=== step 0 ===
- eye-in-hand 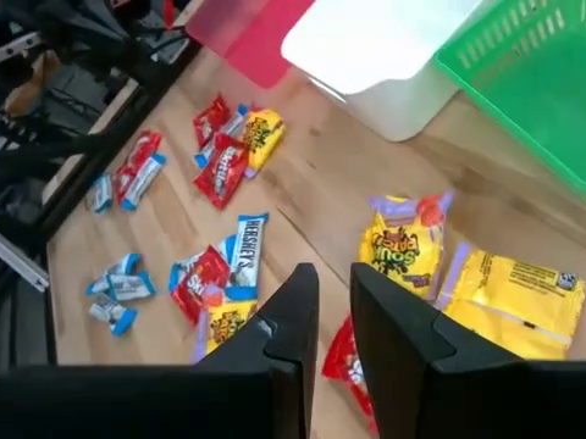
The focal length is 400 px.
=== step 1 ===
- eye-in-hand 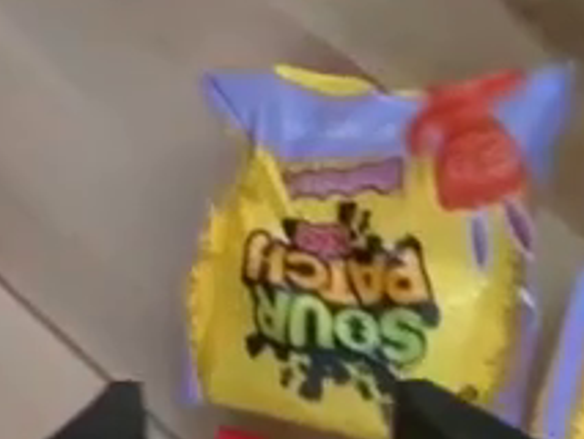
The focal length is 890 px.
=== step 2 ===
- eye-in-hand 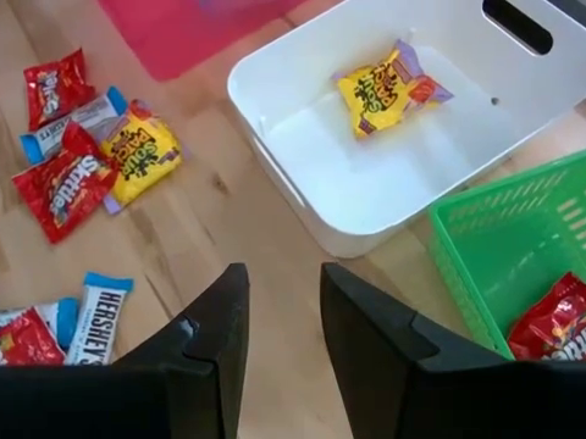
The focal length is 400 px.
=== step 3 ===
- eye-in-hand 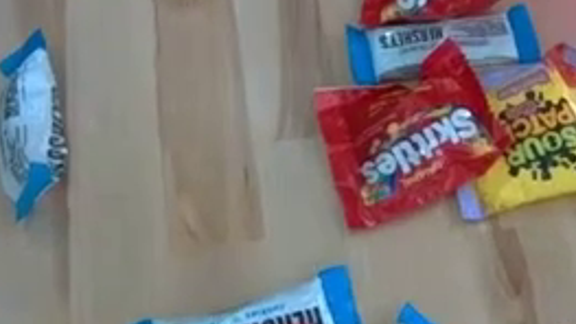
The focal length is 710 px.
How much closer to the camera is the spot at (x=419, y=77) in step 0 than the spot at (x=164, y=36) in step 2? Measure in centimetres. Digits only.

8.3

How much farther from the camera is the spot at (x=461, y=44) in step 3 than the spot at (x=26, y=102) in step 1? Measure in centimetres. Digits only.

14.1

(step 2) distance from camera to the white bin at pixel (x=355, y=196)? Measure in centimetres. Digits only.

29.4

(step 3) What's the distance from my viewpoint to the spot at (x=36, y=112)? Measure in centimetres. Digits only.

34.8

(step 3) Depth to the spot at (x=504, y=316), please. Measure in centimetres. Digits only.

28.6

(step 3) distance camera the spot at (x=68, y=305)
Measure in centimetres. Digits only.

32.0

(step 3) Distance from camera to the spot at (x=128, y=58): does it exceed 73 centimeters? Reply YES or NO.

NO

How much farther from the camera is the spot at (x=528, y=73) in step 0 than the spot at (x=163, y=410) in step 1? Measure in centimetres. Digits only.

8.1

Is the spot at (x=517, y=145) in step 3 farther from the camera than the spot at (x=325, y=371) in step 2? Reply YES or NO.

YES

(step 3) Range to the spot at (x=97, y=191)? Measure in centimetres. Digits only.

34.6

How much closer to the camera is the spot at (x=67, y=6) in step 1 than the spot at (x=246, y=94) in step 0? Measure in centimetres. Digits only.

26.1

